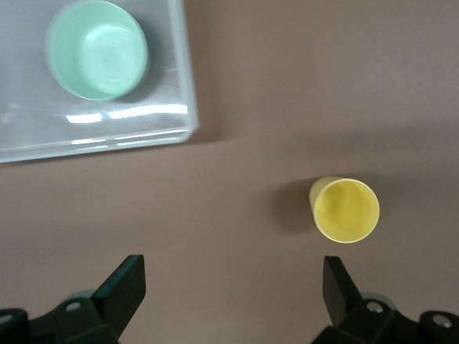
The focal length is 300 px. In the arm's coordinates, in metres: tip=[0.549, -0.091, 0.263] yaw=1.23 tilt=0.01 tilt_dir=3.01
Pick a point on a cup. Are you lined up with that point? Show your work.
Cup: pixel (345, 209)
Where the gripper would land: (246, 189)
Error right in the image: about 0.130 m
Error up in the image: about -0.025 m
Image right, in the arm's axes = (cos(yaw), sin(yaw)) = (cos(1.23), sin(1.23)) = (0.334, 0.942)
Image up, in the arm's axes = (-sin(yaw), cos(yaw)) = (-0.942, 0.334)
Move = error right * image right + error up * image up = 0.130 * (0.334, 0.942) + (-0.025) * (-0.942, 0.334) = (0.067, 0.114) m
New position = tip + move = (0.549, -0.091) + (0.067, 0.114) = (0.616, 0.023) m
Length of the move = sqrt(0.067^2 + 0.114^2) = 0.132 m
Lined up (within 0.02 m)? 0.132 >= 0.02, so no
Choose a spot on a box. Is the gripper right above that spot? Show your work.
Box: pixel (182, 85)
Where the gripper would land: (246, 189)
Error right in the image: about -0.084 m
Error up in the image: about 0.144 m
Image right, in the arm's axes = (cos(yaw), sin(yaw)) = (cos(1.23), sin(1.23)) = (0.334, 0.942)
Image up, in the arm's axes = (-sin(yaw), cos(yaw)) = (-0.942, 0.334)
Move = error right * image right + error up * image up = -0.084 * (0.334, 0.942) + 0.144 * (-0.942, 0.334) = (-0.164, -0.031) m
New position = tip + move = (0.549, -0.091) + (-0.164, -0.031) = (0.385, -0.122) m
Length of the move = sqrt((-0.164)^2 + (-0.031)^2) = 0.167 m
Lined up (within 0.02 m)? 0.167 >= 0.02, so no
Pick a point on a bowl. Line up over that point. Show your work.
Bowl: pixel (96, 48)
Where the gripper would land: (246, 189)
Error right in the image: about -0.198 m
Error up in the image: about 0.196 m
Image right, in the arm's axes = (cos(yaw), sin(yaw)) = (cos(1.23), sin(1.23)) = (0.334, 0.942)
Image up, in the arm's axes = (-sin(yaw), cos(yaw)) = (-0.942, 0.334)
Move = error right * image right + error up * image up = -0.198 * (0.334, 0.942) + 0.196 * (-0.942, 0.334) = (-0.251, -0.121) m
New position = tip + move = (0.549, -0.091) + (-0.251, -0.121) = (0.298, -0.212) m
Length of the move = sqrt((-0.251)^2 + (-0.121)^2) = 0.279 m
Lined up to begin with (within 0.02 m)? 0.279 >= 0.02, so no
